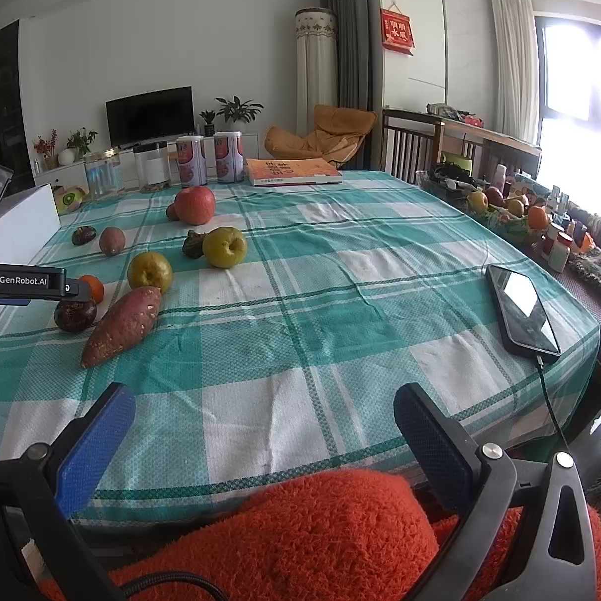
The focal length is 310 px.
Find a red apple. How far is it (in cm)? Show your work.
Location: (196, 204)
Edges: (174, 205), (215, 205)
Size in the image = 215 − 174 = 41 px
Actual size ≈ 6.4 cm
Depth = focal length × actual size / size in the image = 310 × 6.4 / 41 = 48.4 cm
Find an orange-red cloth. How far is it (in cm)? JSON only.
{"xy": [337, 534], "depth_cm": 9.7}
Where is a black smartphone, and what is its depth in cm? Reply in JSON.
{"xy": [516, 296], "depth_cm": 27.2}
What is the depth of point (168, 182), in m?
0.682
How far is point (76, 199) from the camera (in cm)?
60.0
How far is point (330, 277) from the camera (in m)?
0.335
